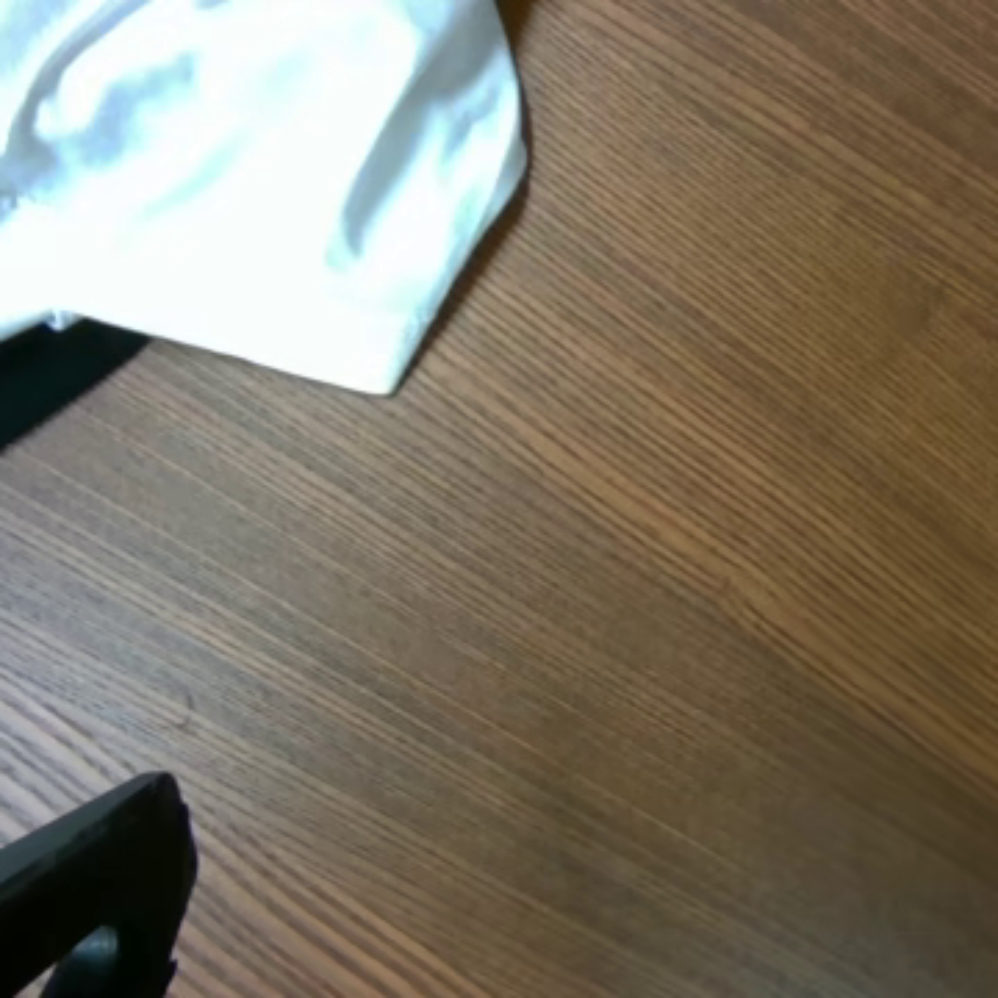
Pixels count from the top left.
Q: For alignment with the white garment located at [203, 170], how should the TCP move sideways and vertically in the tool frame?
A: 9.2 cm left and 5.1 cm up in the gripper's frame.
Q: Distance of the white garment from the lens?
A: 19.3 cm from the camera.
